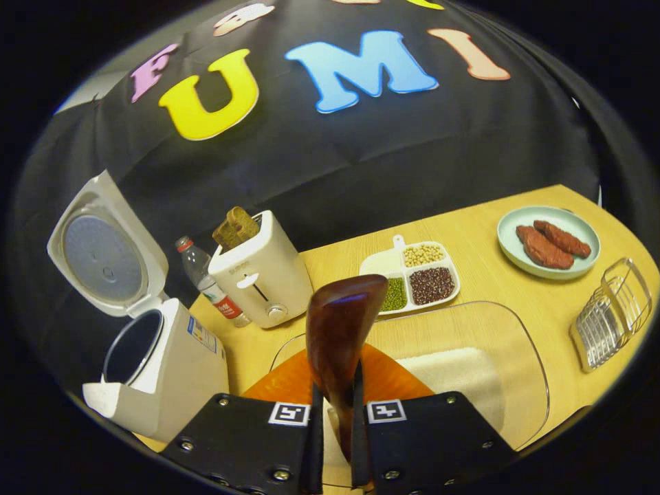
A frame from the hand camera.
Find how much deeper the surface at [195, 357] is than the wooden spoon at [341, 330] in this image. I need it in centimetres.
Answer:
13.2
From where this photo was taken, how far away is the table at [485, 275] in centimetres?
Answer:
27.6
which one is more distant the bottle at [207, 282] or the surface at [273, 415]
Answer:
bottle at [207, 282]
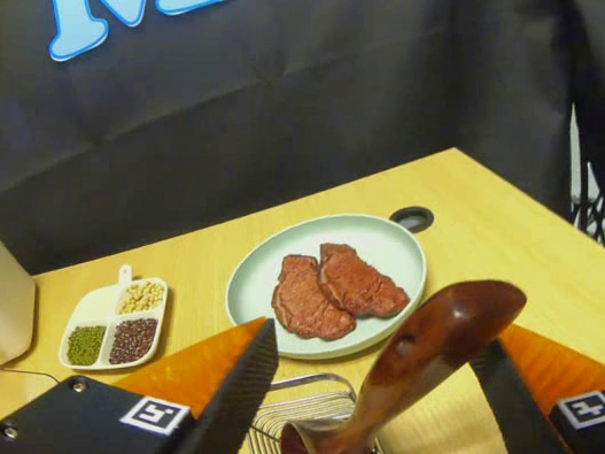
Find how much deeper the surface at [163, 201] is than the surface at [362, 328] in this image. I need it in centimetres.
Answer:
31.8
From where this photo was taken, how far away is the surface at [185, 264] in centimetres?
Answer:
47.9
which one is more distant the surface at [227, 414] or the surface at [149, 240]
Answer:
surface at [149, 240]
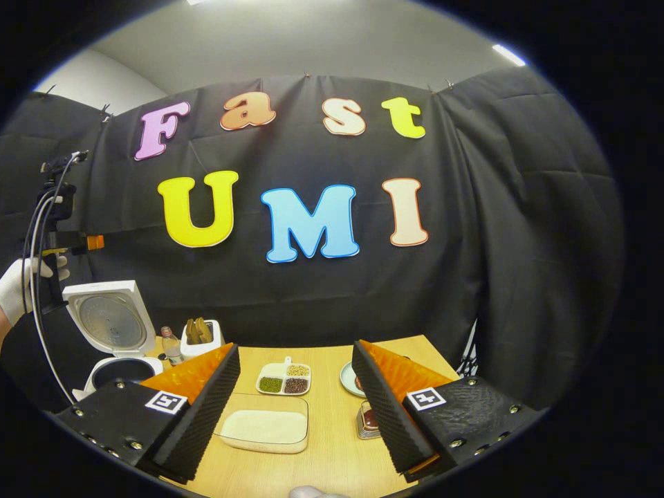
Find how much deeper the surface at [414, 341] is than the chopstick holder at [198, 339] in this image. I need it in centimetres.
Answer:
27.0
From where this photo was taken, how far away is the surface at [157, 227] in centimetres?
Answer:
69.9
